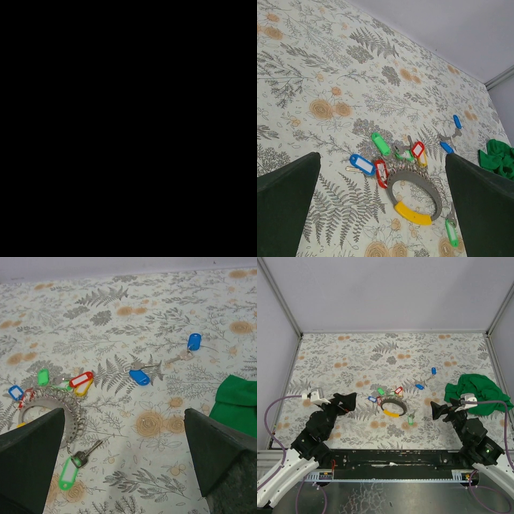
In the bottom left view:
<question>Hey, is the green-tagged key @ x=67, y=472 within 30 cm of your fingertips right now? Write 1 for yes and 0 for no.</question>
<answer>1</answer>
